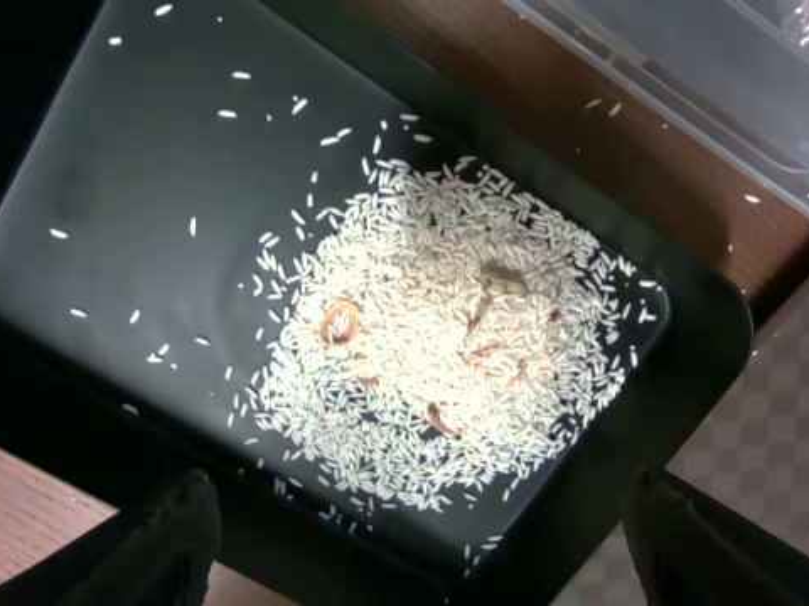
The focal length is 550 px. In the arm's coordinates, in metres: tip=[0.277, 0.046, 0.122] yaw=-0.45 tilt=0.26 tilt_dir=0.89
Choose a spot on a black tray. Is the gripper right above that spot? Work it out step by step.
Black tray: at (149, 86)
Where the gripper would land: (395, 325)
Error right in the picture ≈ -0.091 m
Error up in the picture ≈ 0.089 m
Picture right, in the arm's axes = (cos(yaw), sin(yaw)) = (cos(-0.45), sin(-0.45)) = (0.900, -0.435)
Picture up, in the arm's axes = (-sin(yaw), cos(yaw)) = (0.435, 0.900)
Move = error right × picture right + error up × picture up = -0.091 × (0.900, -0.435) + 0.089 × (0.435, 0.900) = (-0.043, 0.120) m
New position = tip + move = (0.277, 0.046) + (-0.043, 0.120) = (0.234, 0.166) m
Distance to move = √((-0.043)² + 0.120²) = 0.127 m
Lined up (within 0.02 m)? 0.127 ≥ 0.02, so no
